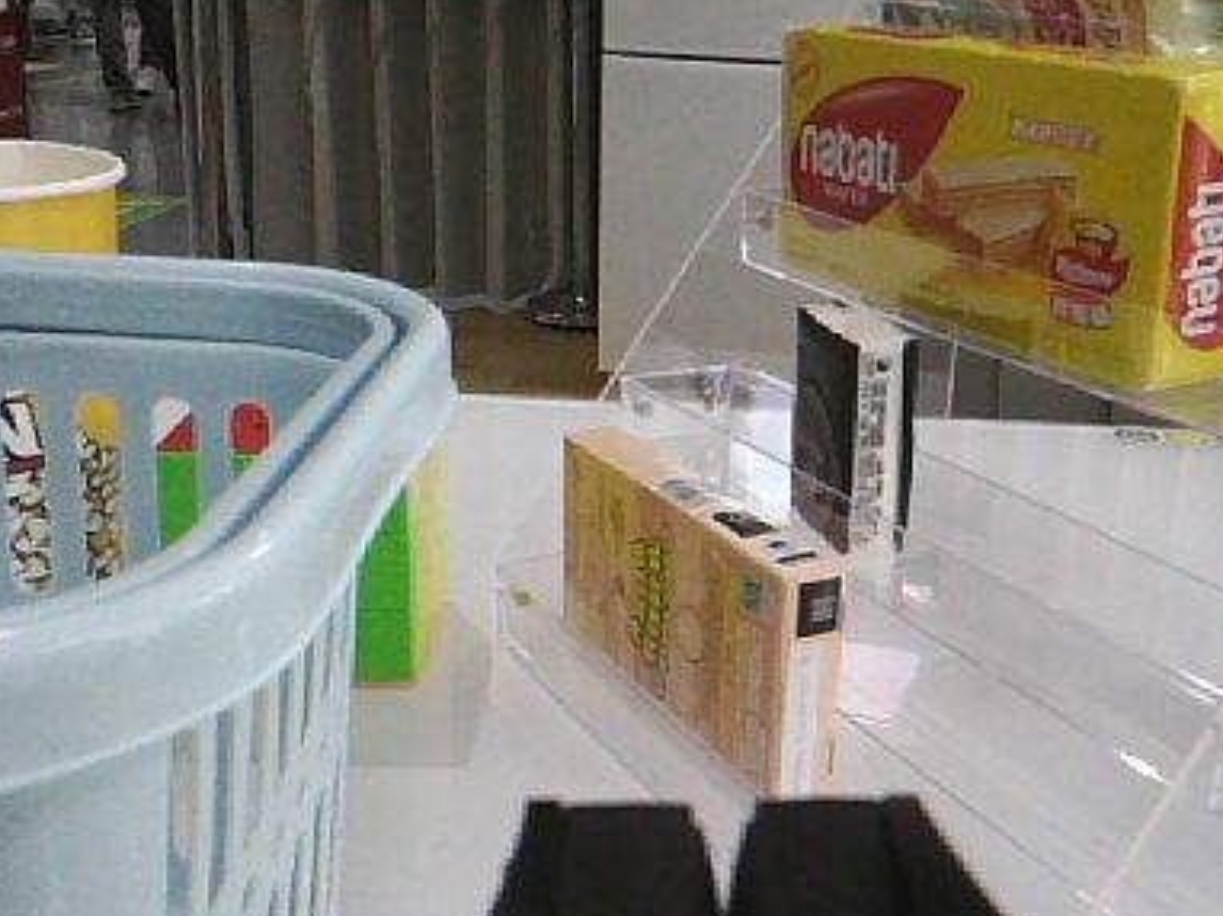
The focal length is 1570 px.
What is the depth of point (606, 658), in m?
0.586
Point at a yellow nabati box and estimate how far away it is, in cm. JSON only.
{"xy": [1058, 200], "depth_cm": 47.4}
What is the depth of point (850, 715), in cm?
56.7
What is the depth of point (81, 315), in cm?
39.1
